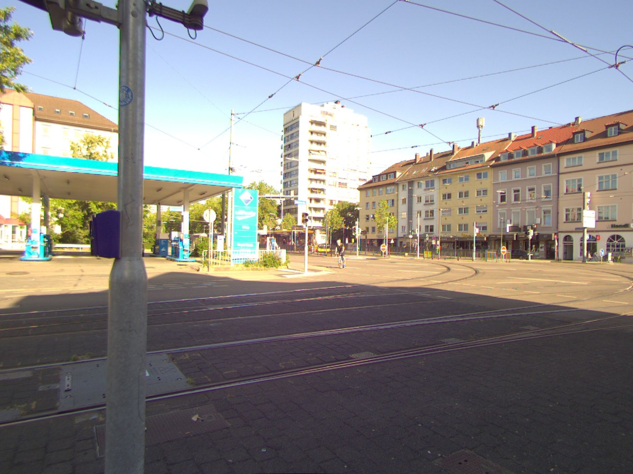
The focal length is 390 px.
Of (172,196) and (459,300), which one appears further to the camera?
(172,196)

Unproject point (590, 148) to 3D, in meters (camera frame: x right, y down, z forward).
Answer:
(35.97, -11.17, 53.22)

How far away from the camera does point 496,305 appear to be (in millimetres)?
8852

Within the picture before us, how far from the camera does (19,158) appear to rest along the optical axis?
58.8 feet

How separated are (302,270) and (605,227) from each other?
164 ft

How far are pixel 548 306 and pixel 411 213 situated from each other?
235 ft

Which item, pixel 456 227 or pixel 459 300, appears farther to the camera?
pixel 456 227

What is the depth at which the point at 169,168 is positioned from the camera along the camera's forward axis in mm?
21692

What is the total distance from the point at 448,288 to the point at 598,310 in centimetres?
378

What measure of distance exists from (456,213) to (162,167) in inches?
2325

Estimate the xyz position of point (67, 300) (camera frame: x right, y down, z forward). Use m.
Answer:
(-5.47, 1.34, 8.29)

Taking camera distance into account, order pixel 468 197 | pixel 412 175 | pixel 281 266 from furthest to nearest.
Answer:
pixel 412 175 > pixel 468 197 > pixel 281 266

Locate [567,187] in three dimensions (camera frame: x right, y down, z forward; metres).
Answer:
(34.56, -6.61, 55.53)

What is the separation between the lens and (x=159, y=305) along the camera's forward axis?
7.75 metres

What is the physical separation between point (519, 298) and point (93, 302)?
387 inches

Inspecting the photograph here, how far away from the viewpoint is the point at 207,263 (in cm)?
1776

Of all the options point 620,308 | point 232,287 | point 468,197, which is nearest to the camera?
point 620,308

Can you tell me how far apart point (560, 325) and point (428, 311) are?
2178 millimetres

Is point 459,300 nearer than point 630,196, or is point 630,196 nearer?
point 459,300

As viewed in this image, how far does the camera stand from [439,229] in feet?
240

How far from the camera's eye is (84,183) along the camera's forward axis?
24.8 m

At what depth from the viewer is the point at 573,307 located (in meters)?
8.79

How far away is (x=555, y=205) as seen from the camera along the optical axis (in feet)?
186
